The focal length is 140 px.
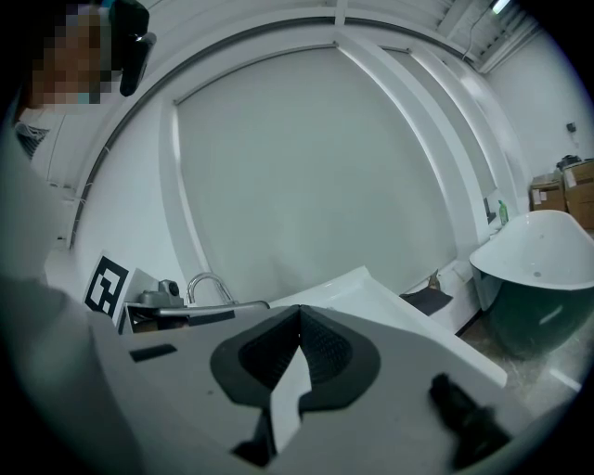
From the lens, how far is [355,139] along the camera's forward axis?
0.683m

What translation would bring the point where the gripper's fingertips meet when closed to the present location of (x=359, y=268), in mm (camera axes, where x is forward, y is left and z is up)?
(404, -243, -72)

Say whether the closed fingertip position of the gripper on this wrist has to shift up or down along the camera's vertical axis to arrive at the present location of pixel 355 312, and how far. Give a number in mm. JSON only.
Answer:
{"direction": "down", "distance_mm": 172}

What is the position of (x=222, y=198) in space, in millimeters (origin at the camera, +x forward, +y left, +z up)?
(719, 429, 215)

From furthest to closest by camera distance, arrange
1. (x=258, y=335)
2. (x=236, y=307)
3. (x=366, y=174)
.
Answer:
1. (x=366, y=174)
2. (x=236, y=307)
3. (x=258, y=335)

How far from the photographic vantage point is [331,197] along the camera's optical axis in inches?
27.58

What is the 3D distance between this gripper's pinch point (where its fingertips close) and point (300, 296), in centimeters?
46.4

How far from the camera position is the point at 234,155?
70.7 cm

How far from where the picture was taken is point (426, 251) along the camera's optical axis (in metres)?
0.699

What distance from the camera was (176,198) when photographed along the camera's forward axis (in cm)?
67.0

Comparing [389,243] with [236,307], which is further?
[389,243]

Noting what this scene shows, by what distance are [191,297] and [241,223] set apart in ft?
1.474

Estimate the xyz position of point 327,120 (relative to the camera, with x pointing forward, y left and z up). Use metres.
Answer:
(0.683, -0.170, 0.689)

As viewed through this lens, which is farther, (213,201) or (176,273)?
(213,201)

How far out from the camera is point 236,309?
0.360 feet

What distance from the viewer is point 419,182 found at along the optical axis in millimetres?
681

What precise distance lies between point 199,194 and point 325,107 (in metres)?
0.942

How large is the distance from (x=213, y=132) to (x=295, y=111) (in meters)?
0.545

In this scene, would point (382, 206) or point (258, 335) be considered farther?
point (382, 206)

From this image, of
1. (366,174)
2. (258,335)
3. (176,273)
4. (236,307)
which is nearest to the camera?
(258,335)

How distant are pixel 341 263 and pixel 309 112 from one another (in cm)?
90.2

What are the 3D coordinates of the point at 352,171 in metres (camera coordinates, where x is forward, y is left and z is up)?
(0.692, -0.290, 0.352)

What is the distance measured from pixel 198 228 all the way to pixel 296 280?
0.650m

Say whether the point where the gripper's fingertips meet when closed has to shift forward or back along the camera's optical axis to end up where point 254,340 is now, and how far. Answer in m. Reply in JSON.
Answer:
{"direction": "back", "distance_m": 0.042}

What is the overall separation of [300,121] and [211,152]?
1.876 feet

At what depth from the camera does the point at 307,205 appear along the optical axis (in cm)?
70.6

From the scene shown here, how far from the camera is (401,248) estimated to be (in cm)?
70.1
